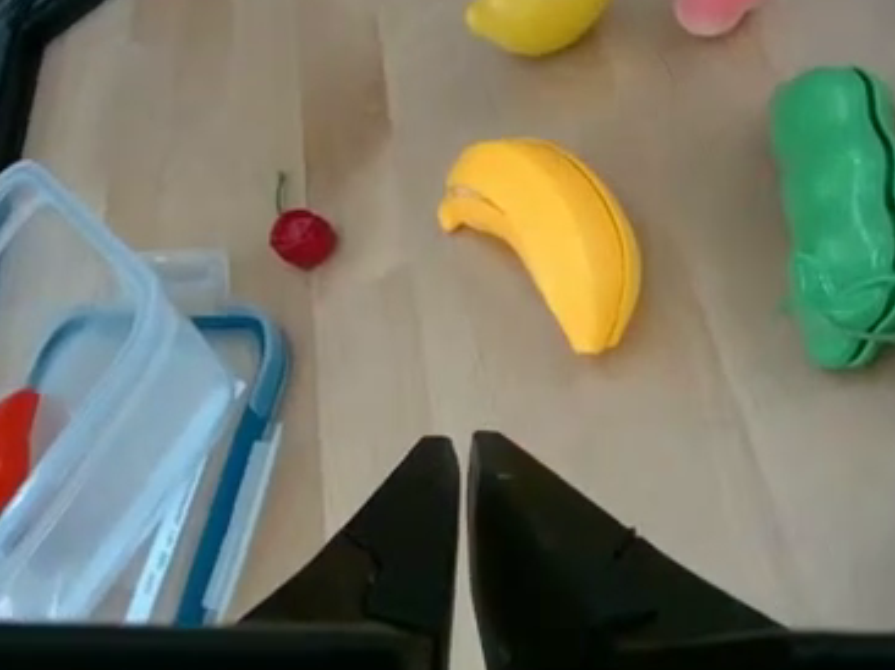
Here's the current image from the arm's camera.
Operator: As the picture shows it, must the banana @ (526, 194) be moved right or left so that it lines up with the unmoving gripper? Format: JSON
Robot: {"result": "left"}
Operator: Say the gripper slides left. Does it end up farther from the green pod? Format: JSON
Robot: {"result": true}
Operator: If the camera-carrying gripper advances 8 inches, do the fingertips stop short of the point even with the green pod? Format: JSON
Robot: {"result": false}
